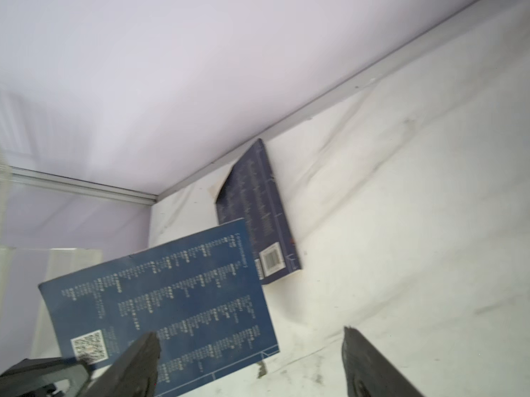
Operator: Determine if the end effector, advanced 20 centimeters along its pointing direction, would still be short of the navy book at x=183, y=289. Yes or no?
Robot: No
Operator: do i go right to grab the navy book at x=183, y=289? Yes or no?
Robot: No
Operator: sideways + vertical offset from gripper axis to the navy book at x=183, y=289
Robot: 5.7 centimeters to the left, 7.9 centimeters down
